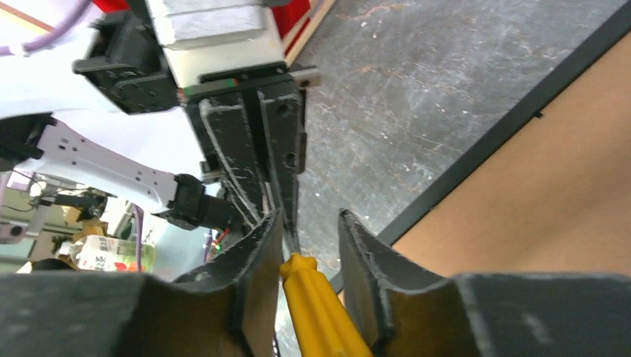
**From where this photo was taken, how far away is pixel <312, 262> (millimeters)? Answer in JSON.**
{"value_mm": 129}

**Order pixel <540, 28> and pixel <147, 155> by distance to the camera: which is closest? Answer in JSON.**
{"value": "pixel <540, 28>"}

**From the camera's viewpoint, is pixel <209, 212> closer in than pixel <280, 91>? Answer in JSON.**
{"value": false}

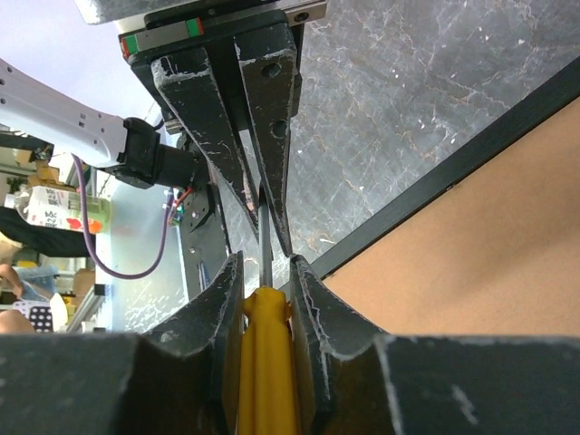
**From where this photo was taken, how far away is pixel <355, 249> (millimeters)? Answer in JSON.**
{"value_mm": 321}

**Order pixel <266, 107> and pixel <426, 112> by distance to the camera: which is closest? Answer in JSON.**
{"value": "pixel <266, 107>"}

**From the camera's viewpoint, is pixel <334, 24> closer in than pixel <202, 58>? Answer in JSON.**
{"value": false}

